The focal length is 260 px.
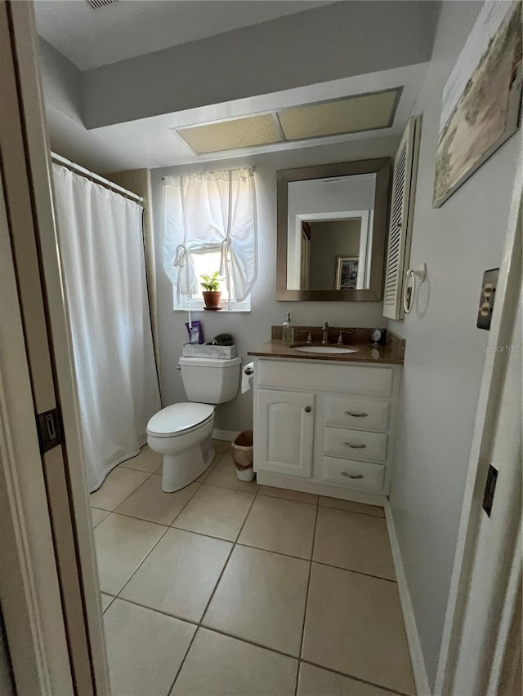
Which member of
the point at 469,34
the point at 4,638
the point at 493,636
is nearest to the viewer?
the point at 493,636

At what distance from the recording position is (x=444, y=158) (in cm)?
84

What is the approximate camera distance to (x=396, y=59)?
3.60 ft

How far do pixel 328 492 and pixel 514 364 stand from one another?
1508mm

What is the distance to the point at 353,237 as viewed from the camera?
1.76m

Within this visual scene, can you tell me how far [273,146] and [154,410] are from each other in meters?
2.14

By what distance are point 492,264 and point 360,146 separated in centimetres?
157

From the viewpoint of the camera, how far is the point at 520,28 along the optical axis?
46cm

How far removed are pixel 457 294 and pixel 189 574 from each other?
4.85ft

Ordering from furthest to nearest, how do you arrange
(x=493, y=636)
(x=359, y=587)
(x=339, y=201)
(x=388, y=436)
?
(x=339, y=201)
(x=388, y=436)
(x=359, y=587)
(x=493, y=636)

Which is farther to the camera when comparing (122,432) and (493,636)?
(122,432)

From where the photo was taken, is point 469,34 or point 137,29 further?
point 137,29

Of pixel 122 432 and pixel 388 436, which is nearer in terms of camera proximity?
pixel 388 436

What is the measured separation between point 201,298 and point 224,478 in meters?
1.34

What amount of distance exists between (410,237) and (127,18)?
1613mm

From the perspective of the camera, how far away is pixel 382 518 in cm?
145

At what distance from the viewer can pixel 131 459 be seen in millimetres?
1983

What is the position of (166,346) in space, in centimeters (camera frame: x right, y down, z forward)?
(-81, -1, 224)

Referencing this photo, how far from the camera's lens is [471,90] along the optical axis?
66cm

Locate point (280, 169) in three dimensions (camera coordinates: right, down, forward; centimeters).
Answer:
(13, -122, 181)

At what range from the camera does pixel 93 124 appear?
1492 millimetres

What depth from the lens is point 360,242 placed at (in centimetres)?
175

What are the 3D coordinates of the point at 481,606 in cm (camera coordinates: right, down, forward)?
(33, 39, 40)
